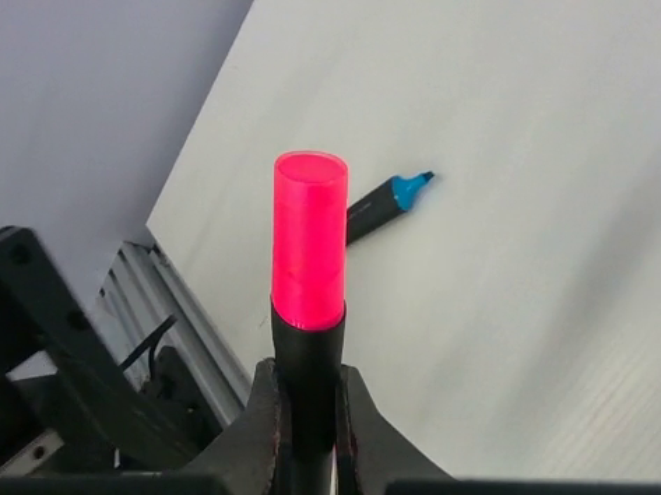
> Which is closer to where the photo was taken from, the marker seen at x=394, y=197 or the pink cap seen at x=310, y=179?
the pink cap
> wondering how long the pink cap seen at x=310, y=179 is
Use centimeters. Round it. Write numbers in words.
four centimetres
